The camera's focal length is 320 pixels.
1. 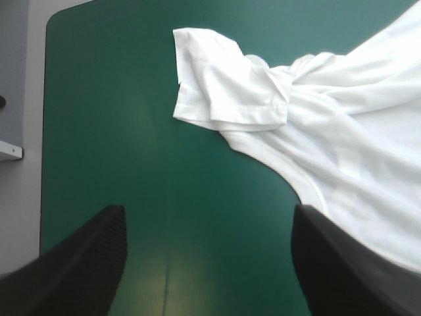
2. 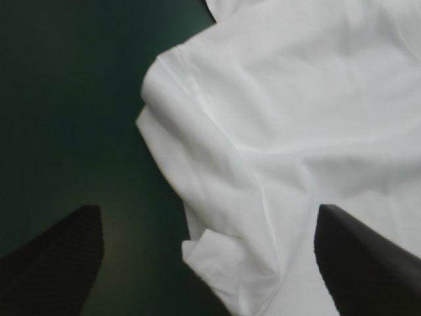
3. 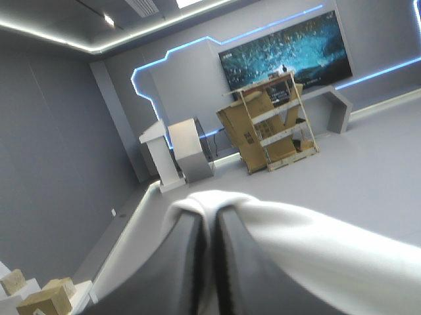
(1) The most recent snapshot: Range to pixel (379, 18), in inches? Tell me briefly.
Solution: 180.6 inches.
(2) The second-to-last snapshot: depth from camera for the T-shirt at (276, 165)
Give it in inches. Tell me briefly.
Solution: Somewhere near 10.0 inches.
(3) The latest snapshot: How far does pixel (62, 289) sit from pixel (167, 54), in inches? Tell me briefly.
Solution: 163.6 inches or so.
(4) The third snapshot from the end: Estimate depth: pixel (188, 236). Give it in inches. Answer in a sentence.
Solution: The depth is 16.5 inches.
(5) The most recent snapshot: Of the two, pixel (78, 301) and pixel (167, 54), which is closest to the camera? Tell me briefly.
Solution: Going with pixel (78, 301).
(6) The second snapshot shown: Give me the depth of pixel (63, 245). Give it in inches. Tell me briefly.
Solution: Close to 3.6 inches.
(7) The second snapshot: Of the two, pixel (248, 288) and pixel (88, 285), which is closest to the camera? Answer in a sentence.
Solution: Pixel (88, 285) is closer.
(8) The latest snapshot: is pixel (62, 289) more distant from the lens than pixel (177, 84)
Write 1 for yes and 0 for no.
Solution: 0
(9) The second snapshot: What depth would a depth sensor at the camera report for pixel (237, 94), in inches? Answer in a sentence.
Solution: The depth is 10.0 inches.
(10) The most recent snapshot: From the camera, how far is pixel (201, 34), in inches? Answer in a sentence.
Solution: It's about 201.8 inches away.
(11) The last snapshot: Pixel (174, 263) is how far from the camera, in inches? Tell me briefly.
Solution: Looks like 3.1 inches.
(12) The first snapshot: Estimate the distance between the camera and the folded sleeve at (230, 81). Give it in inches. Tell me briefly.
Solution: 17.6 inches, roughly.
